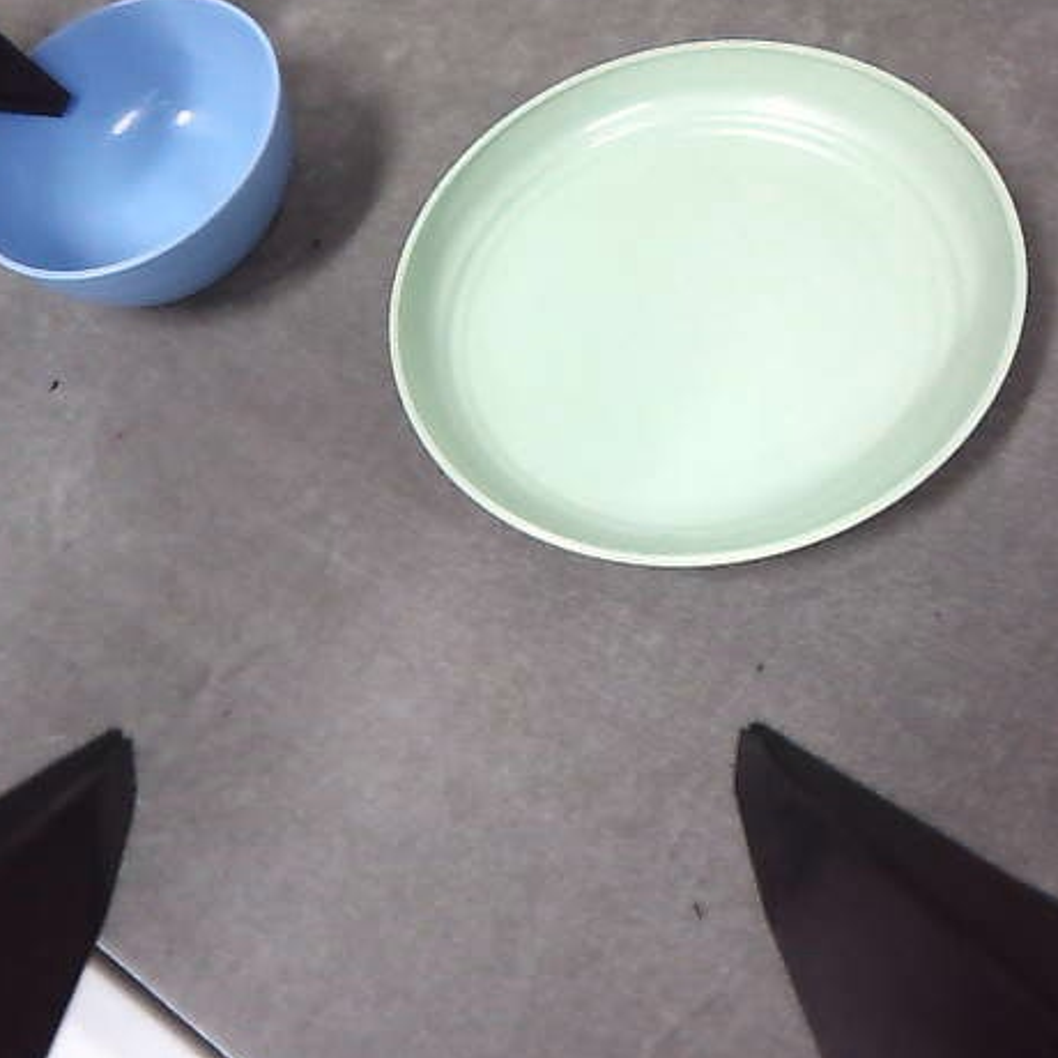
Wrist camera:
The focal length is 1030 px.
Figure out whether the plate located at (709, 297) or the bowl located at (127, 198) is nearer the camera.
the plate

Give your best guess for how wide the plate located at (709, 297) is. Use metres.
Somewhere near 0.197 m.

From the plate located at (709, 297), how far is the bowl located at (127, 198) in metres?
Roughly 0.252 m.

